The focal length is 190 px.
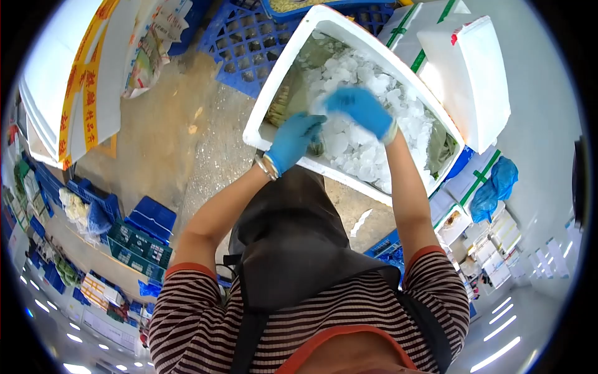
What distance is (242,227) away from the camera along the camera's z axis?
501 mm

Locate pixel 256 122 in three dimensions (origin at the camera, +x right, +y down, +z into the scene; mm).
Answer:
(-91, -146, 427)

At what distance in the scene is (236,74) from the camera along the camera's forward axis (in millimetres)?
883

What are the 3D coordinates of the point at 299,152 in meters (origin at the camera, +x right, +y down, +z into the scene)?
(0.008, -0.061, 0.360)

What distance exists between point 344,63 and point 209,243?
0.530m

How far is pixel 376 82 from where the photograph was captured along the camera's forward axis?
0.426m

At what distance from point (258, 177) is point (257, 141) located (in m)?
0.133

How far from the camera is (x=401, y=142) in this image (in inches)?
11.63

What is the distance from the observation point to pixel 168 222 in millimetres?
1463

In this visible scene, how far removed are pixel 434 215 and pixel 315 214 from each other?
116.2 centimetres

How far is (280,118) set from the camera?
0.540 m

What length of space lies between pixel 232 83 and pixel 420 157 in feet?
3.170

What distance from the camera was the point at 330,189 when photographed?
5.175 feet

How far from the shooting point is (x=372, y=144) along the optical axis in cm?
48.6

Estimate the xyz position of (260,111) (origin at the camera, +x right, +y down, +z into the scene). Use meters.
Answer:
(-0.080, -0.168, 0.412)

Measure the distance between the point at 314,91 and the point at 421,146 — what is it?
381 millimetres

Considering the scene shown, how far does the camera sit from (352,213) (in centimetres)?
173.9

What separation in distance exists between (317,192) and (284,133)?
370 mm
